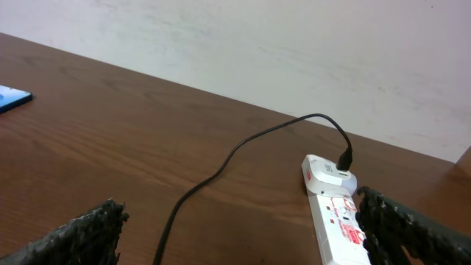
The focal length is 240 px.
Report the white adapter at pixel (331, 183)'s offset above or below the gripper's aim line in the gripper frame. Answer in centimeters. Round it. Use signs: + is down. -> 13
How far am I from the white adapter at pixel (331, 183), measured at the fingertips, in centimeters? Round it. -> 27
